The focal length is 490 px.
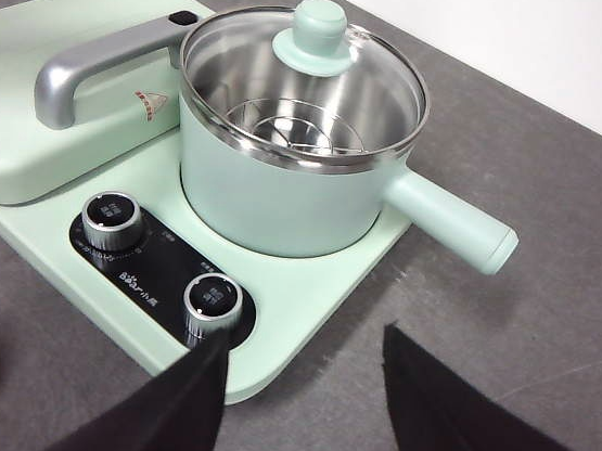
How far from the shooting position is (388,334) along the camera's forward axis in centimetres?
12.1

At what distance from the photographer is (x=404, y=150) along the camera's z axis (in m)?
0.287

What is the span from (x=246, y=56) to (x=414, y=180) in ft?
0.478

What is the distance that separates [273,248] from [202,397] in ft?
0.725

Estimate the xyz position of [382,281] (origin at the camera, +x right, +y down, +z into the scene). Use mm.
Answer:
(66, 46, 398)

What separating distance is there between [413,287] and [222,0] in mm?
469

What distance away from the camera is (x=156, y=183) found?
1.129 feet

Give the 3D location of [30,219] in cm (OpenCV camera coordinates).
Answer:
(-16.7, -0.4, 30.5)

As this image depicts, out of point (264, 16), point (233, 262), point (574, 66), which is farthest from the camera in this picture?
point (574, 66)

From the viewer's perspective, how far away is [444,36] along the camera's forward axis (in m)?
0.664

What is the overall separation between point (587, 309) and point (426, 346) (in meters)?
0.161

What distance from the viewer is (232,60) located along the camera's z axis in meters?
0.334

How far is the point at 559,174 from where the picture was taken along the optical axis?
0.537m

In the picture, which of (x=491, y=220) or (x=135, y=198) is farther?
(x=135, y=198)

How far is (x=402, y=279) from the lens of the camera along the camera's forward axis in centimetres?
40.2

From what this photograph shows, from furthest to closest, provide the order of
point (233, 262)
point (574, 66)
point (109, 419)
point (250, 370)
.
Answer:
point (574, 66)
point (233, 262)
point (250, 370)
point (109, 419)

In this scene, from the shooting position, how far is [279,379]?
327 mm

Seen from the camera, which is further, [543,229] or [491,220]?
[543,229]

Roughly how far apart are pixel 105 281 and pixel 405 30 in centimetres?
56.8

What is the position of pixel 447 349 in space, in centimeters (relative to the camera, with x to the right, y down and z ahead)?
(11.0, 9.3, 36.7)

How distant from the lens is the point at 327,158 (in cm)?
26.1

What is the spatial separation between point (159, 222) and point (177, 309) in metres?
0.067

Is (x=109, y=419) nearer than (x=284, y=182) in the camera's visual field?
Yes
